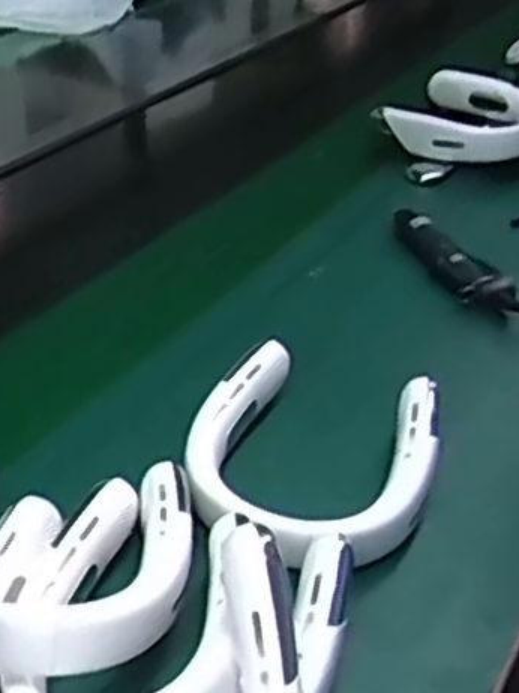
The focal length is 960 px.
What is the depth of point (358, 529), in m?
0.691
